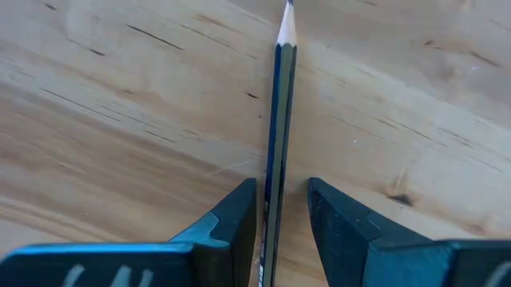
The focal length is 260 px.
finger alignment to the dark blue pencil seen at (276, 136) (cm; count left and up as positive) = [0.5, 2.4]
